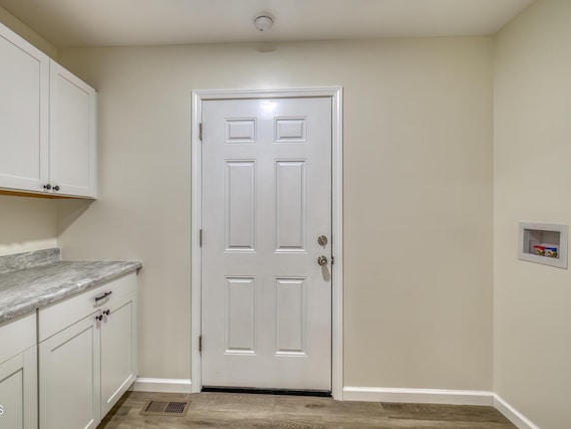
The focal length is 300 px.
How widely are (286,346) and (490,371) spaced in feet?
4.53

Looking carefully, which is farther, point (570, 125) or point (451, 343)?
point (451, 343)

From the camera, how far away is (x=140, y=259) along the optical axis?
2138 mm

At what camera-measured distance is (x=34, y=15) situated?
1.78 metres

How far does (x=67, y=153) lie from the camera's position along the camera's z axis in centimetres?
180

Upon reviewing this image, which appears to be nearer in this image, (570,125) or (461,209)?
(570,125)

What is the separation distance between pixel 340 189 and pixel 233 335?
1.28 meters

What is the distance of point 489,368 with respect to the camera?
6.93 ft

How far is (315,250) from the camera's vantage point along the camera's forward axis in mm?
2137

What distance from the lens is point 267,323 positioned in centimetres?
214

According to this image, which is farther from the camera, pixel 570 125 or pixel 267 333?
pixel 267 333

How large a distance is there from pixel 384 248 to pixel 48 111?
2217 millimetres

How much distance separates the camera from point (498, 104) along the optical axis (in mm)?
2080

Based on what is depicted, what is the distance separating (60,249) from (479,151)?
9.89 ft

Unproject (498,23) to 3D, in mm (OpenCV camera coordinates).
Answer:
(1354, -1216, 1996)

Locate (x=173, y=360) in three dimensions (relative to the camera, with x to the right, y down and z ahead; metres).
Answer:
(-0.81, 1.04, 2.14)

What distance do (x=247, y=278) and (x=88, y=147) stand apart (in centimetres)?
142

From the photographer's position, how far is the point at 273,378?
2.14m

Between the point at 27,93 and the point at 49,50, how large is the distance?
0.87m

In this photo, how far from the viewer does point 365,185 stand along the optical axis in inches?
83.7

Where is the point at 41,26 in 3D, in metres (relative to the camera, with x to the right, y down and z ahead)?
(-1.58, -1.22, 1.89)
